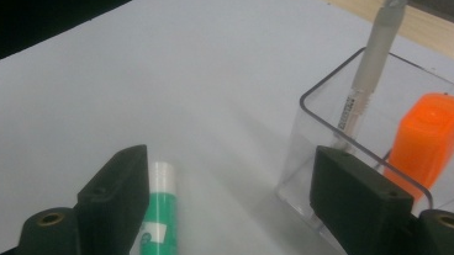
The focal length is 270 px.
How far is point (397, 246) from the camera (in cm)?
6.7
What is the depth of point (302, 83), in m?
0.270
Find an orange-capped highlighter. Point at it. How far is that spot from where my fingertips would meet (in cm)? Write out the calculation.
Where the fingertips would meet: at (226, 159), depth ≈ 11.2 cm
Orange-capped highlighter: at (432, 123), depth ≈ 9.3 cm
Ahead = object depth − fingertip depth = 9.3 − 11.2 = -1.9 cm
Right of the fingertips ≈ 7.1 cm
Down from the fingertips ≈ -1.4 cm
Total distance = √(ahead² + right² + down²) = √((-1.9)² + 7.1² + (-1.4)²) = 7.5 cm
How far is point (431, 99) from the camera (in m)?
0.097
